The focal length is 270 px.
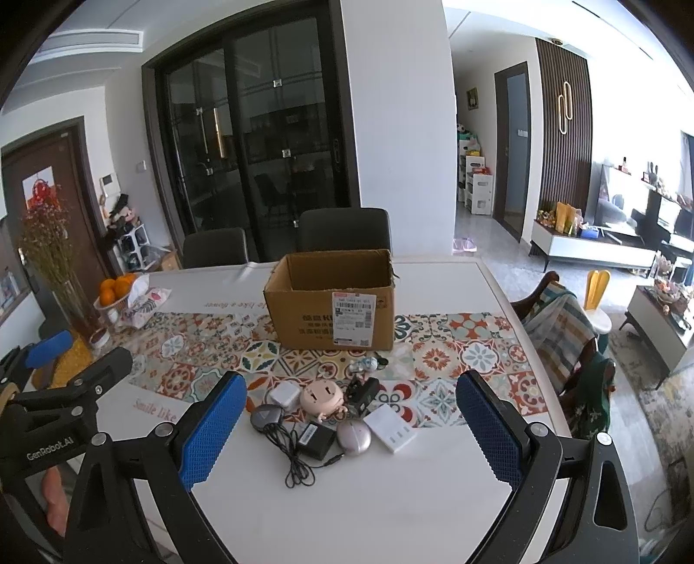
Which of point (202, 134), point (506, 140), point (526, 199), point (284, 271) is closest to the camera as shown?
point (284, 271)

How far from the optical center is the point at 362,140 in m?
1.304

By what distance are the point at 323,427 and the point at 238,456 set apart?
0.489ft

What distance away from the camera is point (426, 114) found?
117.5 centimetres

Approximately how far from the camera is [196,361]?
1.701 ft

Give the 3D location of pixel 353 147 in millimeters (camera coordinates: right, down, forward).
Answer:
(13, -848, 1331)

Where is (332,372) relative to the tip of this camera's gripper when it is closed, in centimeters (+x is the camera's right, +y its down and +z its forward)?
(-3.4, 9.9, 34.8)

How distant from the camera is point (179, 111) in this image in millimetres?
1308

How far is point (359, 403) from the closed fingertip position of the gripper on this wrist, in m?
0.289

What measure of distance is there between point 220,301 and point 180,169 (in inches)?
63.54

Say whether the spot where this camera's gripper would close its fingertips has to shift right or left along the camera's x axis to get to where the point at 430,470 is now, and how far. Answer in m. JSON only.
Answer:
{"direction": "right", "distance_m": 0.109}

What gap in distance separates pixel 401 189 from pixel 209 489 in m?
1.574

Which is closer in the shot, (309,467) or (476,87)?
(309,467)

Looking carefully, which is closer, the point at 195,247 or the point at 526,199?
the point at 195,247

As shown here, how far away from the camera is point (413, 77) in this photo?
3.460 ft

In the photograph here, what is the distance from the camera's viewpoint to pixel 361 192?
148.9 centimetres

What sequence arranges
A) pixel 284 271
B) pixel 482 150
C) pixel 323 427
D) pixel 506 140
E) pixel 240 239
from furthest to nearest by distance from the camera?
pixel 482 150 > pixel 506 140 > pixel 240 239 > pixel 284 271 > pixel 323 427

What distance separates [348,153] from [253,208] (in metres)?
0.769

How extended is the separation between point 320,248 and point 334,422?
738mm

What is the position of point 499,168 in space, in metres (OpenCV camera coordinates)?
(1.944, -1.710, 2.799)

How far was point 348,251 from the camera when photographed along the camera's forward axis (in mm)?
551

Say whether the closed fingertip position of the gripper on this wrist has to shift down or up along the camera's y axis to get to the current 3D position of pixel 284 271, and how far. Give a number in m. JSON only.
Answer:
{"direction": "up", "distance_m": 0.095}

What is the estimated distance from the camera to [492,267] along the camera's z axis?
2.116m

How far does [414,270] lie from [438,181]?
934 millimetres

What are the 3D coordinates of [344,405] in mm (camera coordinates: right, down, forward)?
(-11, 169, 401)

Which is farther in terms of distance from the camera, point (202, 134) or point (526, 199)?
point (526, 199)

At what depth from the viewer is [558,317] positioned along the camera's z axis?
0.480 m
